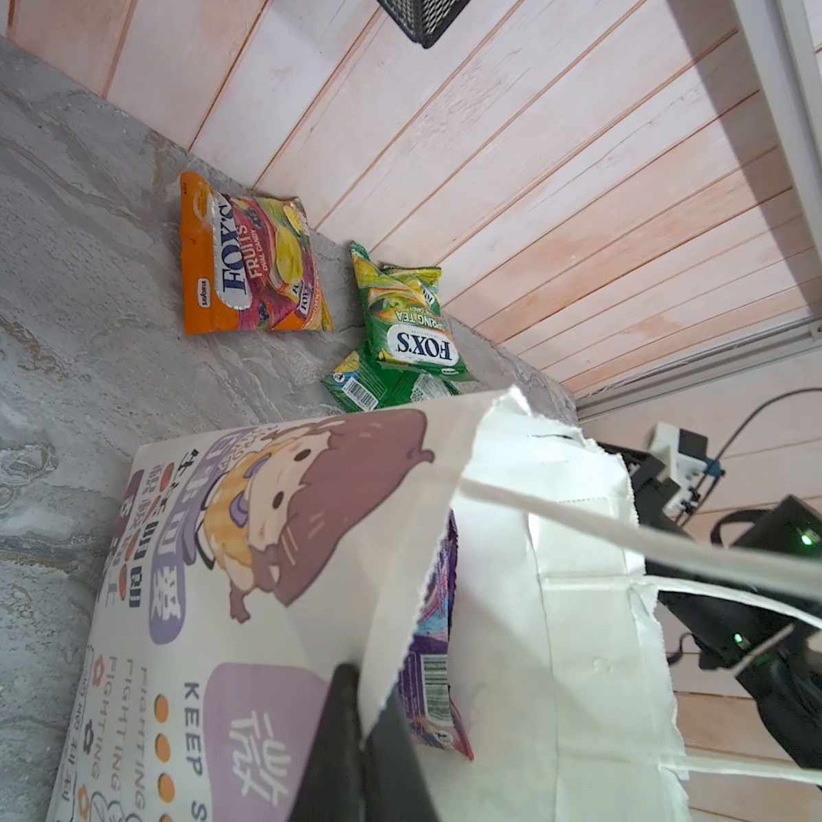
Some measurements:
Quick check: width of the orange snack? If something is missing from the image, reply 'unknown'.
About 12.1 cm
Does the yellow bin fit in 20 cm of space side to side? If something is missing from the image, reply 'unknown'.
unknown
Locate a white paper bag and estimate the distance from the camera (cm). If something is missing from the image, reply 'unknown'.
(x=257, y=569), 12.3 cm
